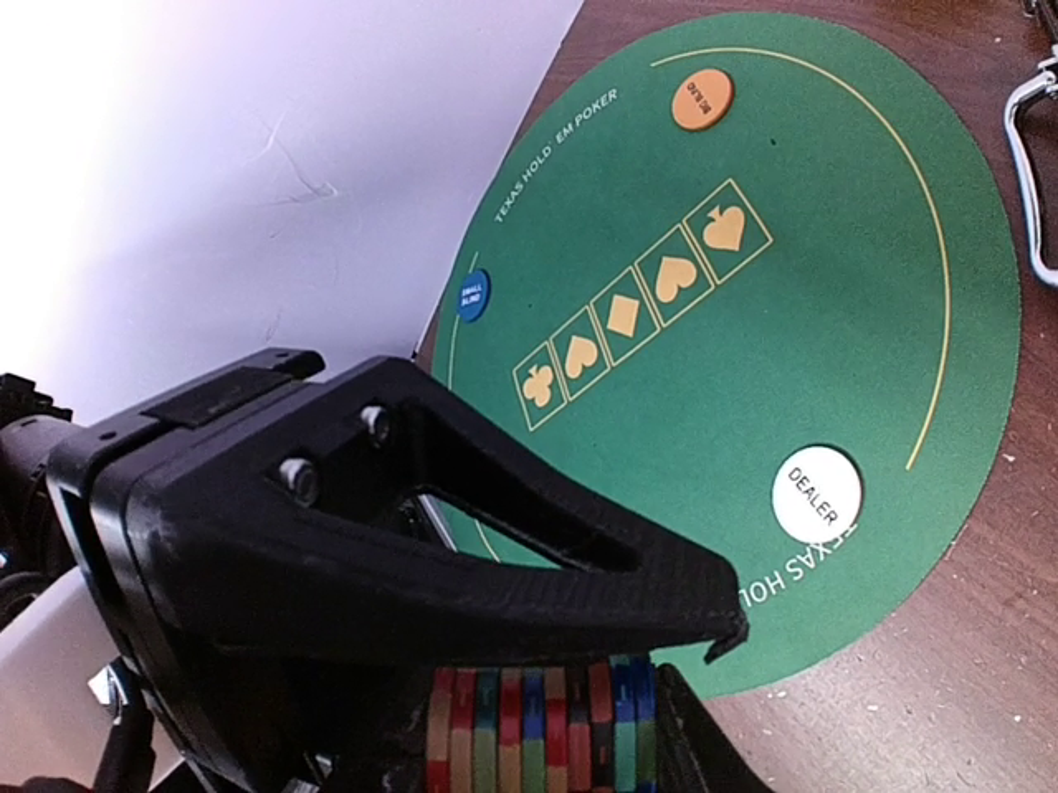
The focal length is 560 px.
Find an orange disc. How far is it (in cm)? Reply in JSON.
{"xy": [703, 98], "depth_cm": 33.5}
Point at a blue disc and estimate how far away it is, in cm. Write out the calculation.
Position in the image: (475, 289)
Edges: (471, 321), (476, 270)
Span in the image = sqrt((476 - 471)^2 + (321 - 270)^2) = 51 px
True span: about 4.9 cm
Depth = focal length * true span / span in the image = 560 * 4.9 / 51 = 53.8 cm
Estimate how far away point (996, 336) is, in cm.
19.1
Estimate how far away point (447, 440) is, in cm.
9.7
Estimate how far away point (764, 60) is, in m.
0.303
